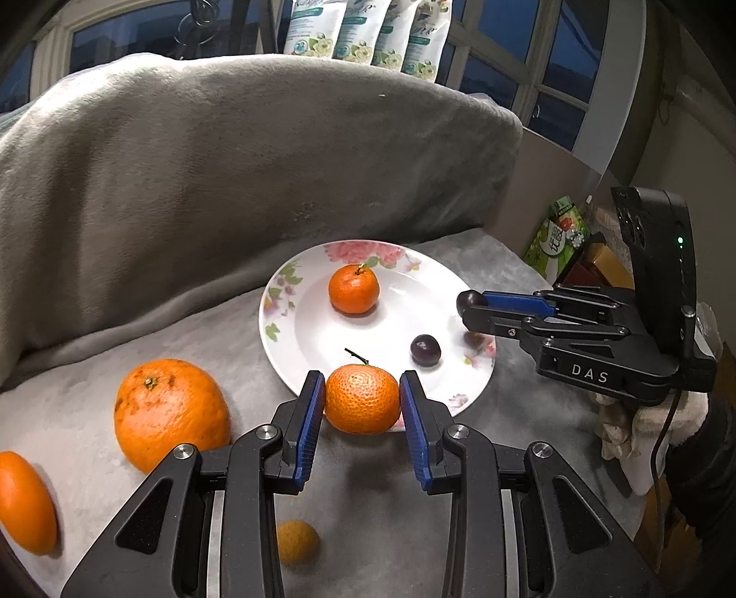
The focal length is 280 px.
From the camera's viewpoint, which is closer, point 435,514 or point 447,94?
point 435,514

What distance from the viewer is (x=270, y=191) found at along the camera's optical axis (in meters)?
0.191

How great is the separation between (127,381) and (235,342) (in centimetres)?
9.4

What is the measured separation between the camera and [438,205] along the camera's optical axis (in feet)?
1.041

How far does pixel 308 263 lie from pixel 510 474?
0.685 feet

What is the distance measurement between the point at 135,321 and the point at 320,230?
7.49 inches

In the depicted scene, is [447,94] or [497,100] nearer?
[447,94]

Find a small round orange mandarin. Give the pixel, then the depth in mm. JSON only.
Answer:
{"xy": [362, 399], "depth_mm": 111}

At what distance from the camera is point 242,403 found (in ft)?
0.545

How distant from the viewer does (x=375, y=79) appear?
169mm

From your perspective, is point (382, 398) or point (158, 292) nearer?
point (382, 398)

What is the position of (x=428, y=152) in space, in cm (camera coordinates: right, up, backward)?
(6.7, 15.5, -25.2)

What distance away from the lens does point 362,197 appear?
0.252 meters

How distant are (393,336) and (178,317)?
182mm

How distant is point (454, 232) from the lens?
1.213 feet

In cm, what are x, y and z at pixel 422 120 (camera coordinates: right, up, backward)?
(5.5, 17.3, -22.0)

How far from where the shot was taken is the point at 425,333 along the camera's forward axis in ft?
0.753

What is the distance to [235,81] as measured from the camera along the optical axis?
0.389 feet
